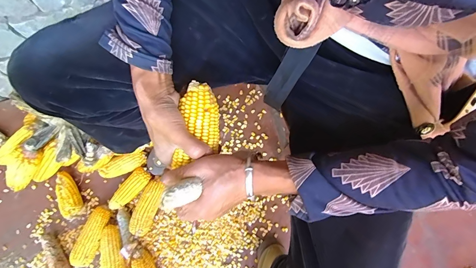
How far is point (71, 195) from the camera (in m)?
0.743
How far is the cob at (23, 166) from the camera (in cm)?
68.4
